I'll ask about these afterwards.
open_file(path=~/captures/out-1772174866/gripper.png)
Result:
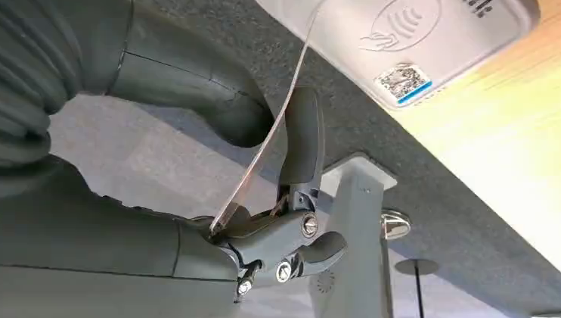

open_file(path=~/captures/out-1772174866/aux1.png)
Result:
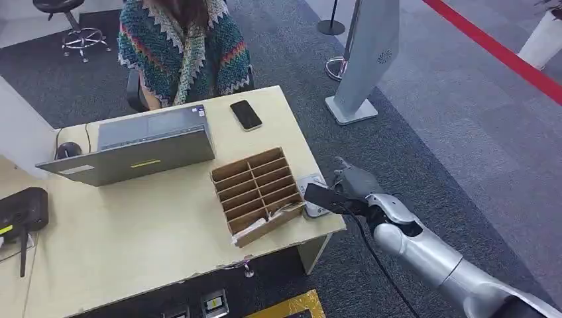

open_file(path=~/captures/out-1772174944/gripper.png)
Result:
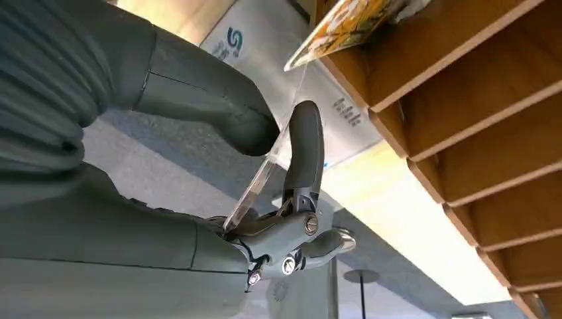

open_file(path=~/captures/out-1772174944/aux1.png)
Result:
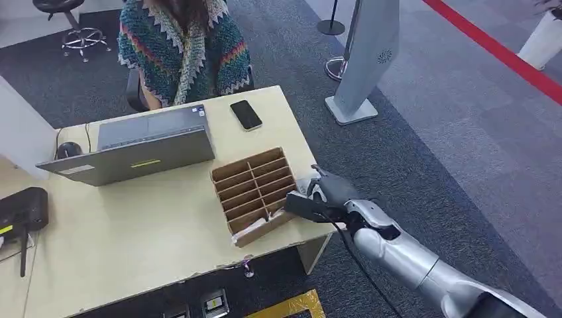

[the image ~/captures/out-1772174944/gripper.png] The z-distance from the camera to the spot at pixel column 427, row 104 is 0.12m.
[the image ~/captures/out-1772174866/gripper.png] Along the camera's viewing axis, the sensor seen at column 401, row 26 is 0.16m out.
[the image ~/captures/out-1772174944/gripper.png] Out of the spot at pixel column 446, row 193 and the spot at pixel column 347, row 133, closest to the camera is the spot at pixel column 446, row 193.
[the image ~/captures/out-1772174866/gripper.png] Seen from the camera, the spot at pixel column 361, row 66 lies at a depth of 0.18m.
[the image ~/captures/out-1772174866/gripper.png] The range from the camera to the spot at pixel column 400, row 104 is 0.20m.
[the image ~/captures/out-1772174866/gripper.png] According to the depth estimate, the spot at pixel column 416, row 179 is 1.55m from the camera.
